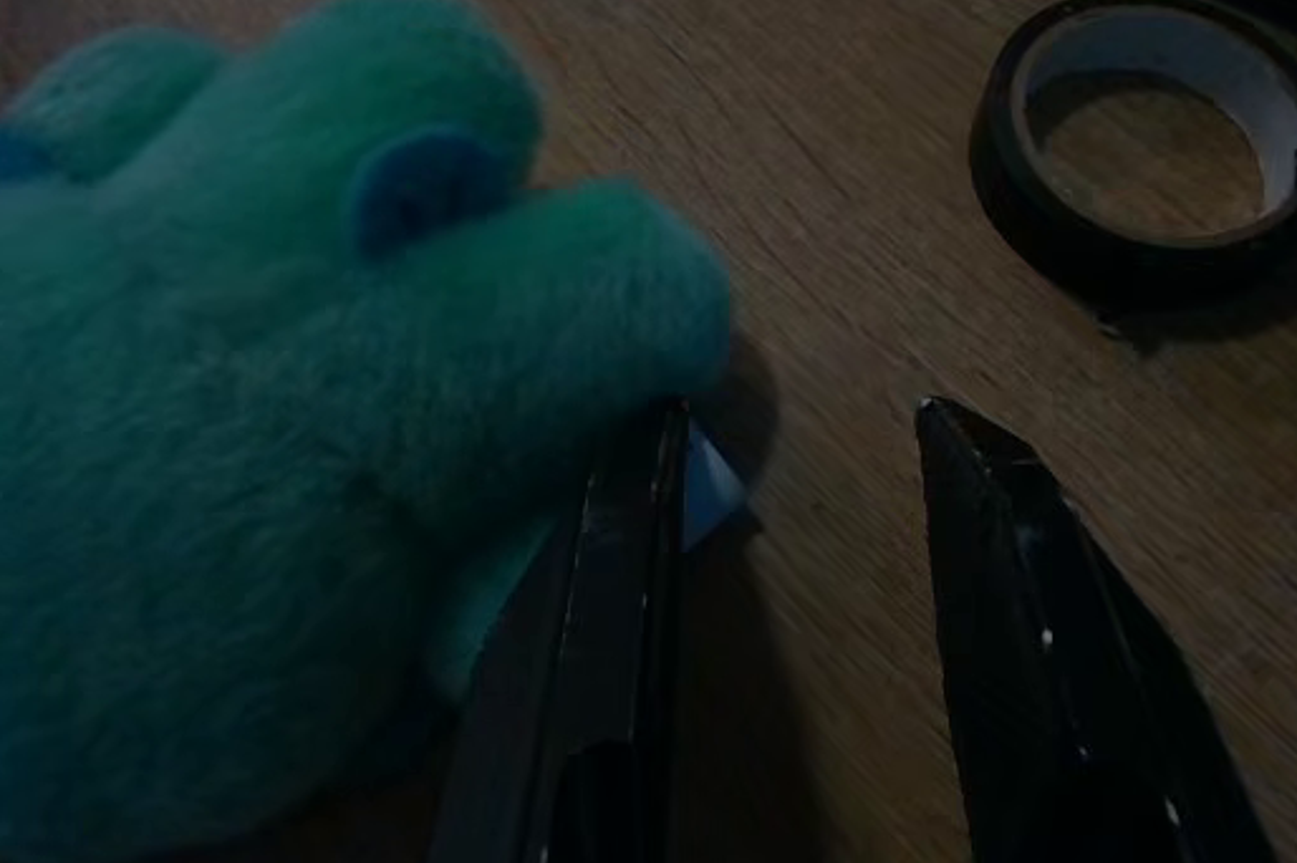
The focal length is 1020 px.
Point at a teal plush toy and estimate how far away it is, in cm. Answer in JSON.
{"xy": [251, 389], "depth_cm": 8.6}
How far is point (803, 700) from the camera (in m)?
0.113
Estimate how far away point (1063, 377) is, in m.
0.133
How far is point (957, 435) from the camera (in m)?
0.104
